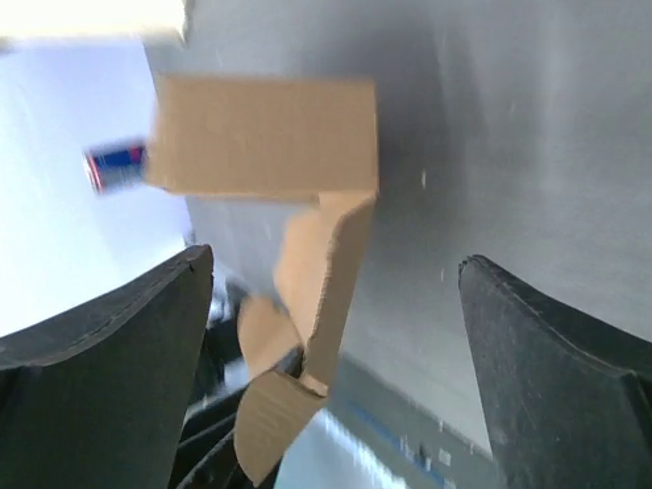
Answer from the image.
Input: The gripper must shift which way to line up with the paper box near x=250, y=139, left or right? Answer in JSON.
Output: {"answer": "left"}
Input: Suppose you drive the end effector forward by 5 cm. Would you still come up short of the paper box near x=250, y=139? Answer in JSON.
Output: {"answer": true}
